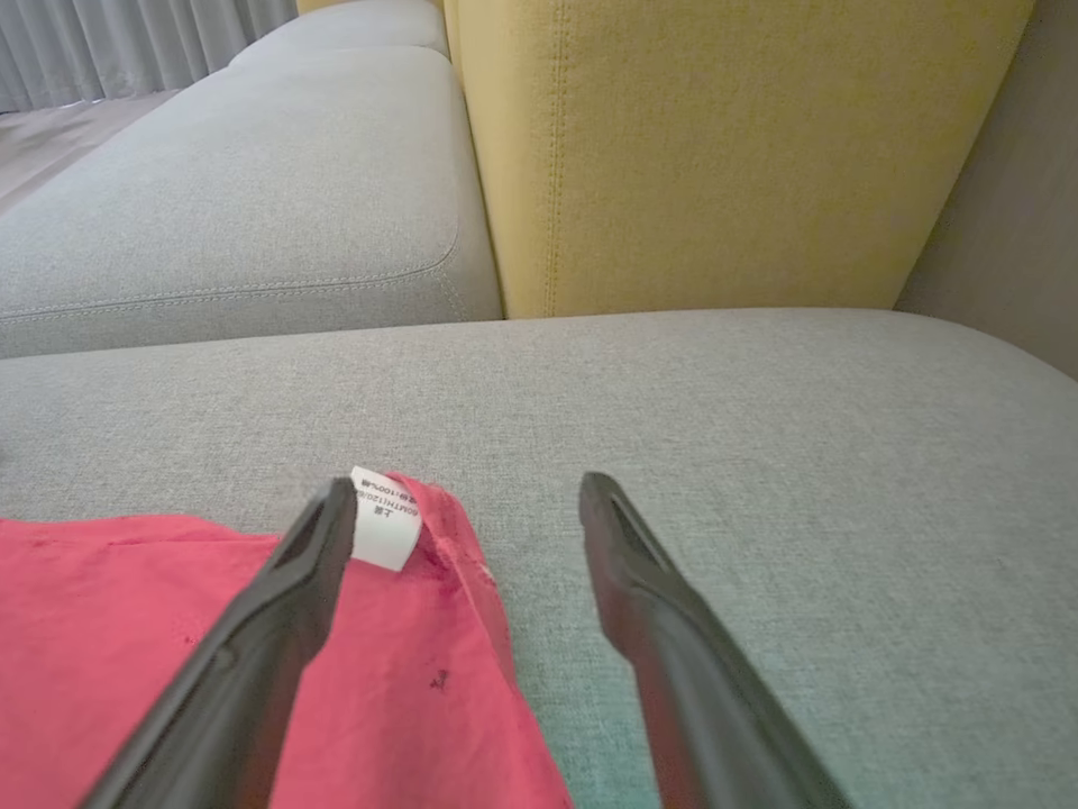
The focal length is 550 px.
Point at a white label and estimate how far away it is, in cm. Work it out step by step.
Position in the image: (383, 518)
Opposite edges: (385, 476), (387, 570)
Size in the image = sqrt((387 - 385)**2 + (570 - 476)**2) = 94 px
True size ~ 2.9 cm
Depth = focal length * true size / size in the image = 550 * 2.9 / 94 = 17.0 cm
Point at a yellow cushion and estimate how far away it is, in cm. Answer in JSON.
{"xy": [730, 145], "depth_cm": 33.1}
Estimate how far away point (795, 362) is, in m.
0.271
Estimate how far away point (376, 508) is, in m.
0.166
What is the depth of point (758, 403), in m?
0.242
